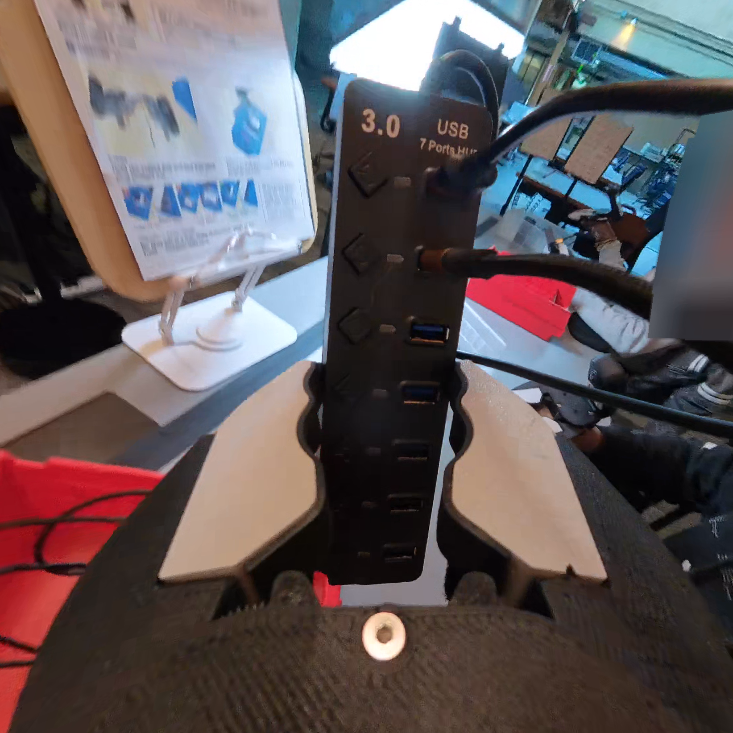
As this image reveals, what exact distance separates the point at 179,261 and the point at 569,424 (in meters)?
0.53

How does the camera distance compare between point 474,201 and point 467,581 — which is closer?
point 467,581

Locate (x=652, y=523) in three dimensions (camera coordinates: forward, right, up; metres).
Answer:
(0.755, 0.654, -0.360)

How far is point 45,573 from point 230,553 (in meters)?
0.40

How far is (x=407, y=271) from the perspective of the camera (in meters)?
0.11

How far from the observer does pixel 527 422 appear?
93mm

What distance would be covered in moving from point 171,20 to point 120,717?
1.741ft

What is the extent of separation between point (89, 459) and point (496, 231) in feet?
5.47

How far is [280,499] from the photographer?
7.4 cm

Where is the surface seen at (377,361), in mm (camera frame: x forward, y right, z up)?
(121, 5, 1)

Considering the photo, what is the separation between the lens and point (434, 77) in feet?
0.36

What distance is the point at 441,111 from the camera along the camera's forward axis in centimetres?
10.3

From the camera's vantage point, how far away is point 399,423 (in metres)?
0.13

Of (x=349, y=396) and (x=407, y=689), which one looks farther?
(x=349, y=396)

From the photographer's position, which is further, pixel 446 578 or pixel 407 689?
pixel 446 578

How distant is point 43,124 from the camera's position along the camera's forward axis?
0.32 metres

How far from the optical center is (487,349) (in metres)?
0.69
